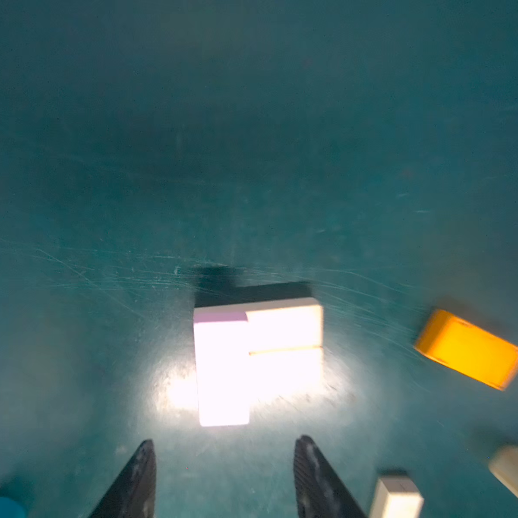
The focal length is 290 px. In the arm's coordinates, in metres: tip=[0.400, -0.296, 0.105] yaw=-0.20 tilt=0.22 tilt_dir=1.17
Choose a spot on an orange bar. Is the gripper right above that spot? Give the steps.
Orange bar: pixel (452, 342)
Spot straight below the gripper: (217, 344)
Error right in the picture ≈ 0.148 m
Error up in the picture ≈ -0.007 m
Picture right, in the arm's axes = (cos(yaw), sin(yaw)) = (cos(-0.20), sin(-0.20)) = (0.980, -0.199)
Picture up, in the arm's axes = (-sin(yaw), cos(yaw)) = (0.199, 0.980)
Move = error right × picture right + error up × picture up = 0.148 × (0.980, -0.199) + (-0.007) × (0.199, 0.980) = (0.144, -0.036) m
Target = tip + move = (0.400, -0.296) + (0.144, -0.036) = (0.544, -0.332) m
Distance to move = √(0.144² + (-0.036)²) = 0.148 m
Lined up (within 0.02 m)? 0.148 ≥ 0.02, so no
